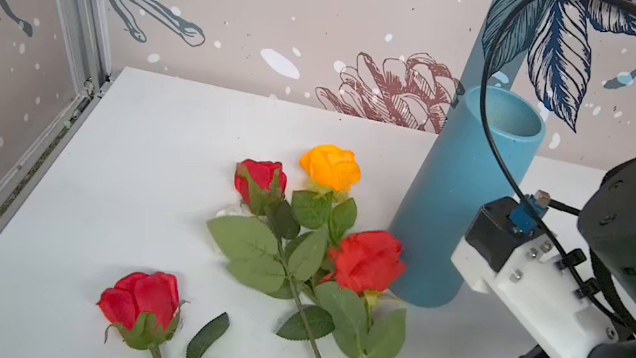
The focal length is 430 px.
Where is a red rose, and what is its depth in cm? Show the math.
Pixel: (366, 254)
Edges: (336, 267), (399, 257)
Apparent size = √((399 - 336)² + (267 - 257)²) = 64 px
Physical size ≈ 6.1 cm
Distance from the camera = focal length · physical size / apparent size = 430 · 6.1 / 64 = 41.0 cm
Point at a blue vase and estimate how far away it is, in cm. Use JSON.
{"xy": [459, 179], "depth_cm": 36.0}
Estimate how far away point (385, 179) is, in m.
0.60
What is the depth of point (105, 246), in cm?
42.7
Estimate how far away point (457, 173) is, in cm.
35.9
